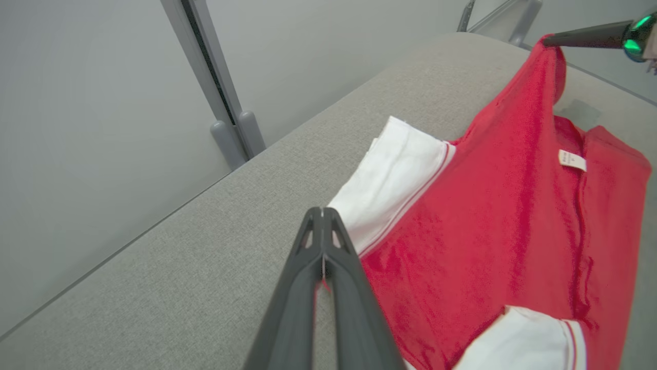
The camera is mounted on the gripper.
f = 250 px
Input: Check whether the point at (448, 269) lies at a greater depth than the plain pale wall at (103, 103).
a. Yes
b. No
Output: b. No
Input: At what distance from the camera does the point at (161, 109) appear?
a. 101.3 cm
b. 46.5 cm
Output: b. 46.5 cm
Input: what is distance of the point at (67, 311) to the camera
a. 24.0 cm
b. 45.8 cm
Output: a. 24.0 cm
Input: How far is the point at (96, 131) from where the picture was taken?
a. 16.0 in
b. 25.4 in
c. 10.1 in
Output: a. 16.0 in
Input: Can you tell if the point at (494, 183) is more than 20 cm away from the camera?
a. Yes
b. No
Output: a. Yes
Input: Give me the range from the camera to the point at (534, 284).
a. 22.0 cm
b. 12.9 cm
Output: a. 22.0 cm
